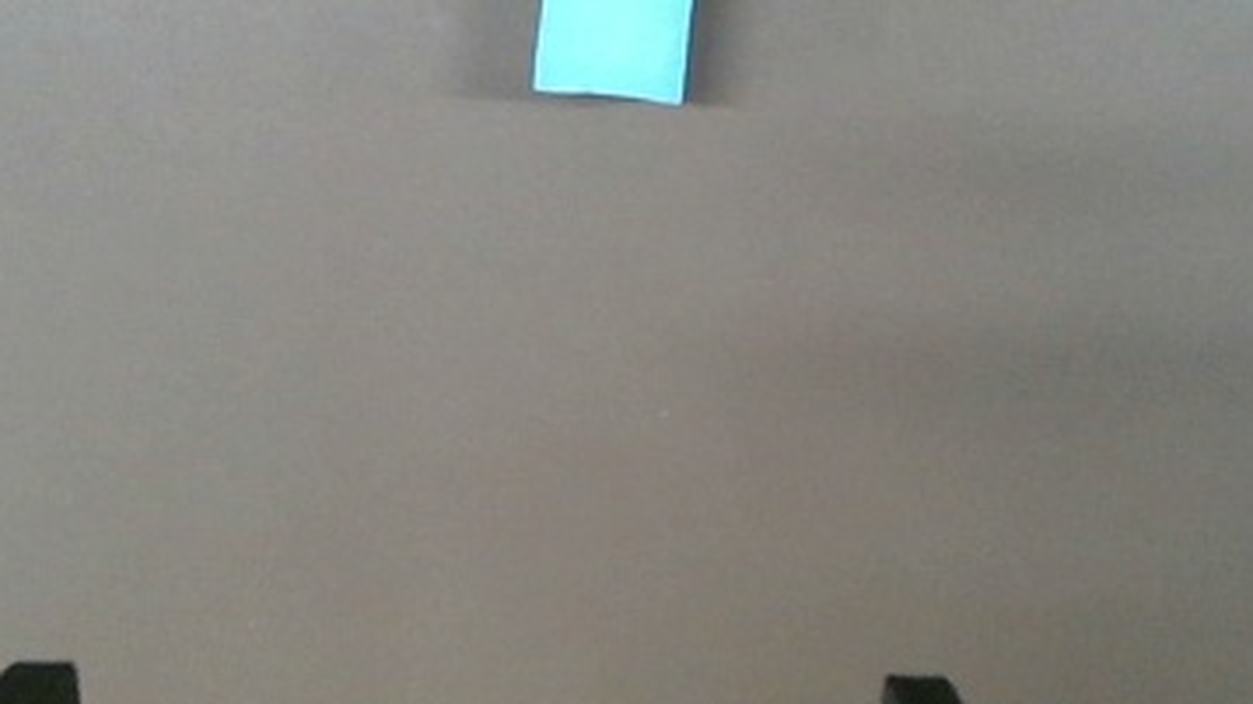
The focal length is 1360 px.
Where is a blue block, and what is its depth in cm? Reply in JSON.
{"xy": [614, 12], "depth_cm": 54.9}
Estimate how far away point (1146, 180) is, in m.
0.61
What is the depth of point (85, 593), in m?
0.66
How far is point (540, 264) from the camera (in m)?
0.62
